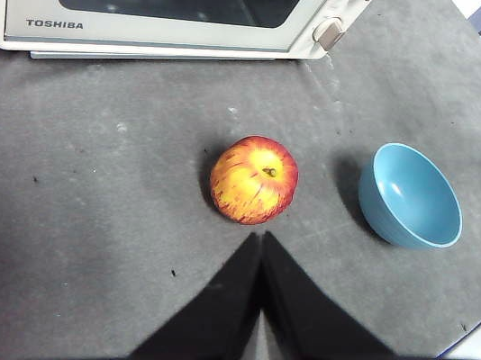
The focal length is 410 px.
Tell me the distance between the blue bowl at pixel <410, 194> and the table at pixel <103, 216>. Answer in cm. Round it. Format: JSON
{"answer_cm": 35}
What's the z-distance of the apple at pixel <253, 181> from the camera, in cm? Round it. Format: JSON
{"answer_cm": 33}
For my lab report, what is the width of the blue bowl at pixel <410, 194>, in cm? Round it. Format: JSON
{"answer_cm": 11}
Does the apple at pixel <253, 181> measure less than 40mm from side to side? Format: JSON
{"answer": false}
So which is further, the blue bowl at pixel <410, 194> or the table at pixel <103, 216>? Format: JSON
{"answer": "blue bowl"}
